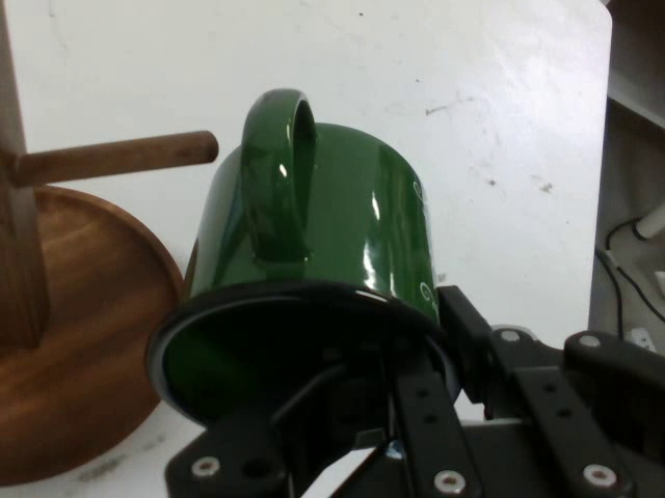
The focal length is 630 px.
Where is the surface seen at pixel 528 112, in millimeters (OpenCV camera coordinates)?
(154, -107, 498)

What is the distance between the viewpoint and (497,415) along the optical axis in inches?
5.58

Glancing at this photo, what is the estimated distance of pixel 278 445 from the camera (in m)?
0.12

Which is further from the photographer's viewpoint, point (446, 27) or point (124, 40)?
point (446, 27)

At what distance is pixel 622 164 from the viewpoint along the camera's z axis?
1769mm

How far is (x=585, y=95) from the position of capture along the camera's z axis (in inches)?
21.16

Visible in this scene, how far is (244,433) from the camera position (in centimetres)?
12.0

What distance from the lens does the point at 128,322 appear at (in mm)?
302

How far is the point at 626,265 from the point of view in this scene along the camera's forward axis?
5.267ft

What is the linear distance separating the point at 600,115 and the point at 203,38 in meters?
0.33

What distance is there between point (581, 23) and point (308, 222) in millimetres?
536

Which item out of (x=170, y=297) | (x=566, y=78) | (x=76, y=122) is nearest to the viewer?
(x=170, y=297)

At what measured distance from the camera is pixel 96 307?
300 millimetres

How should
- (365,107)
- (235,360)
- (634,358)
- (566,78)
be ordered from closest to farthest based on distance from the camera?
(634,358)
(235,360)
(365,107)
(566,78)

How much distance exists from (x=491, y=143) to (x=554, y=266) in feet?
0.34

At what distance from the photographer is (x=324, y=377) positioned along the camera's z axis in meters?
0.14

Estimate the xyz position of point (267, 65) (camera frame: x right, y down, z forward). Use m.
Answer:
(-0.044, -0.123, 0.424)

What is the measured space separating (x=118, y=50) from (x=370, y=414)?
0.32 metres

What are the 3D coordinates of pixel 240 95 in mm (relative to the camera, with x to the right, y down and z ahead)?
(-59, -98, 404)

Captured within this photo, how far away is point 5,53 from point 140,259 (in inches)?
6.81

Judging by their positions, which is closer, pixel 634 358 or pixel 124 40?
pixel 634 358

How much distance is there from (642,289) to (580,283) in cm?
130.0

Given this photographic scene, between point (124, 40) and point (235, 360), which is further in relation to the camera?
point (124, 40)
